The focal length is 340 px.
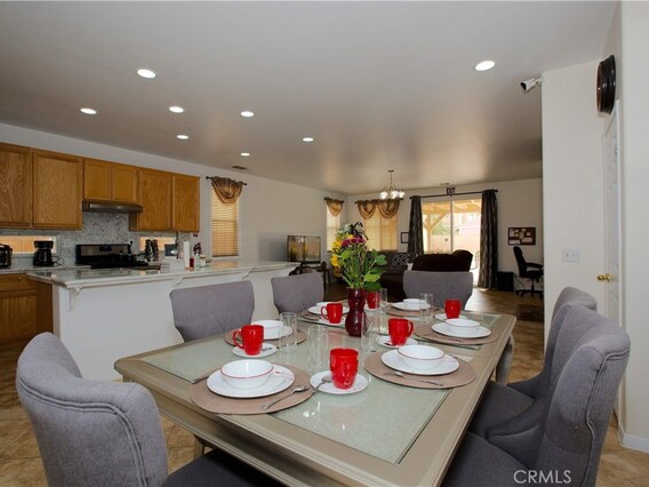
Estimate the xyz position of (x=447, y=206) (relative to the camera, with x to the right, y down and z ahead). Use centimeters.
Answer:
(321, -98, 917)

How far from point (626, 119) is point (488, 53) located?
107 centimetres

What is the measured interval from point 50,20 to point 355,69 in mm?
2110

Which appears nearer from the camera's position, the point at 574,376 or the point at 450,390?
the point at 574,376

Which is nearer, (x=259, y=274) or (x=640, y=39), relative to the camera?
(x=640, y=39)

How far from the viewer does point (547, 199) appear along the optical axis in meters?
2.81

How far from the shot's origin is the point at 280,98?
3.40 meters

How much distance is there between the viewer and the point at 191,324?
1.64 meters

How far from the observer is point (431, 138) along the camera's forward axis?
479 centimetres

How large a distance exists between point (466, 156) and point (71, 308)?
224 inches

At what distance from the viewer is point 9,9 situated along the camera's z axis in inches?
79.9

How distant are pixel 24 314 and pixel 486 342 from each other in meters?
4.94

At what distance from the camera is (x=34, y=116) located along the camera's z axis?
3.77 m

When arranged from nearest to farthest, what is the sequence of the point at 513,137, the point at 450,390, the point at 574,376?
1. the point at 574,376
2. the point at 450,390
3. the point at 513,137

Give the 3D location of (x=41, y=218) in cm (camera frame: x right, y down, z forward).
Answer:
(-349, -30, 412)

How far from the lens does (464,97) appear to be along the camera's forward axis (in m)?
3.45

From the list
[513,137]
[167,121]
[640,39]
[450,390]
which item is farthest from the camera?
[513,137]

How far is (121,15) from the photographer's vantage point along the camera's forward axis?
209 cm

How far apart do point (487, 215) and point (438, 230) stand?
4.23 feet

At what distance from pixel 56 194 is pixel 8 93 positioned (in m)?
1.41

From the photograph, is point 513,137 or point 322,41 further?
point 513,137

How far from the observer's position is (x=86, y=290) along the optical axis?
261cm

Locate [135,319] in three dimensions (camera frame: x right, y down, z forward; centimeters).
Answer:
(-165, 66, 293)
